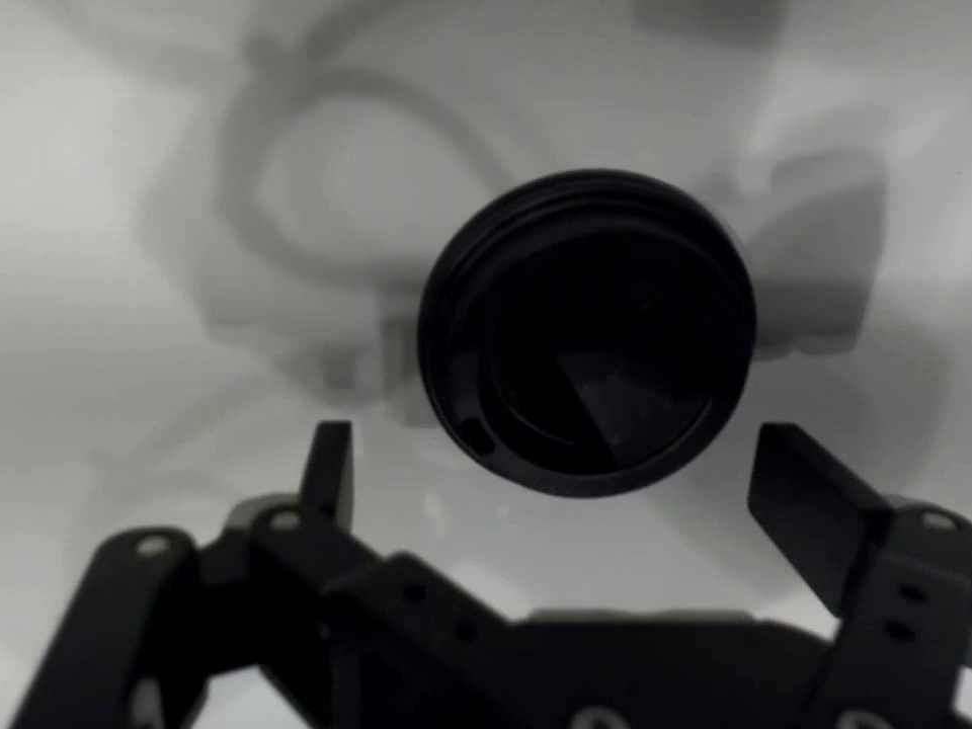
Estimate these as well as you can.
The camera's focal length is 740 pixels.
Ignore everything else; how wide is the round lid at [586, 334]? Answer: 6.9 cm
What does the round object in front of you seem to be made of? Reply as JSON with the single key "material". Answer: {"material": "plastic"}
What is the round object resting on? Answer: A pale, smooth surface
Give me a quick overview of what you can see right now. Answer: I'm looking down at a round, glossy black object that looks like a lid, resting on a pale, smooth surface. My dark gripper is open at the bottom of the view, with a finger on either side. Soft grey shadows fall across the surface around the object.
